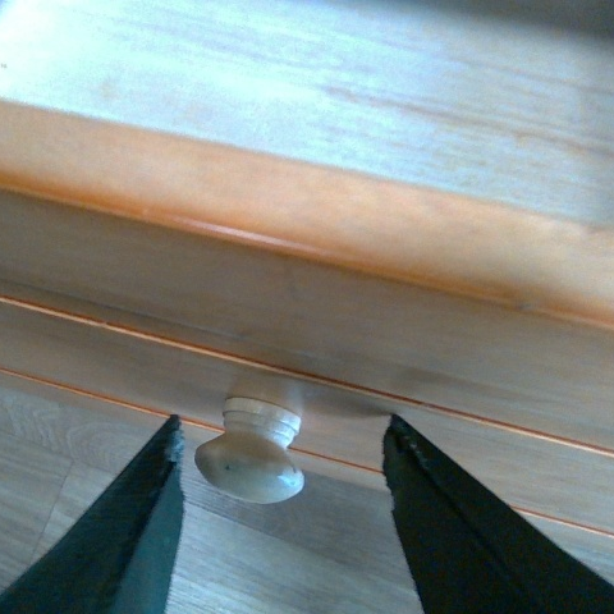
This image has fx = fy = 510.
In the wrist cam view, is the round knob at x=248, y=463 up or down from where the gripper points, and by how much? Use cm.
1.0 down
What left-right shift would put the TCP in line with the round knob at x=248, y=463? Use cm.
0.5 to the left
